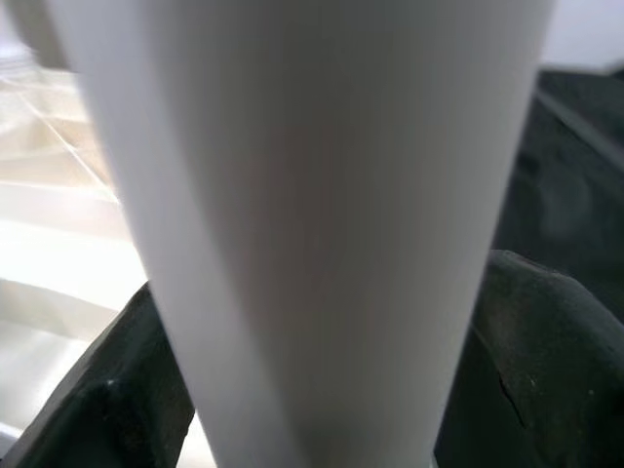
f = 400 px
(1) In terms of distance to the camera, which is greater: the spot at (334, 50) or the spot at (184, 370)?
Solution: The spot at (184, 370).
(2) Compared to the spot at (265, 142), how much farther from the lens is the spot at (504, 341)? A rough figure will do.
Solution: 1 in.
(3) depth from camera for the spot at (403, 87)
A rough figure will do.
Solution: 2 in.
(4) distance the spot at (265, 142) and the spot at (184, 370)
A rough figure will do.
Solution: 2 in.
